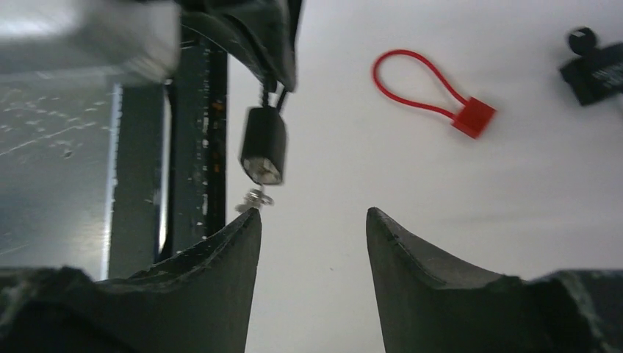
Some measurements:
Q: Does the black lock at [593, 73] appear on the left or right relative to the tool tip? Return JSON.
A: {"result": "right"}
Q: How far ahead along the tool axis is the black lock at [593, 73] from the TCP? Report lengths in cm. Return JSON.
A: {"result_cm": 19}
